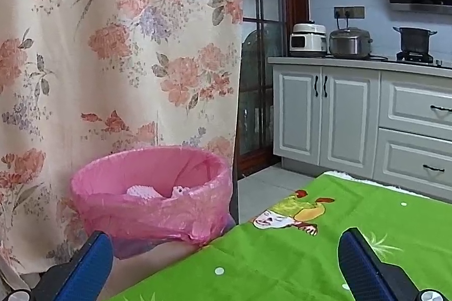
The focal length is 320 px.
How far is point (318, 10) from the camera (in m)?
2.285
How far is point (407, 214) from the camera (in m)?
0.424
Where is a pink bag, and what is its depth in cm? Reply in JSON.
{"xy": [197, 215], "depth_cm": 38.4}
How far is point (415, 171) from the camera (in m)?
1.531
